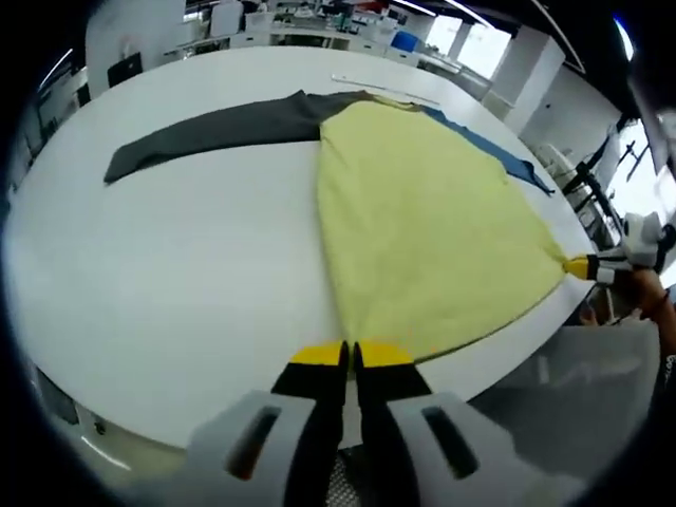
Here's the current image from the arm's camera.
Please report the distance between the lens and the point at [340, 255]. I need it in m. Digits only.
0.162
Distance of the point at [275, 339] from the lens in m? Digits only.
0.125
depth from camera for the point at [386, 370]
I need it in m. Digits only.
0.082
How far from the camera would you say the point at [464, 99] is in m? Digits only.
0.660
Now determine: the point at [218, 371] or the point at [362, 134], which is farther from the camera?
point at [362, 134]
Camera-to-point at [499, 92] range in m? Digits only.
2.753
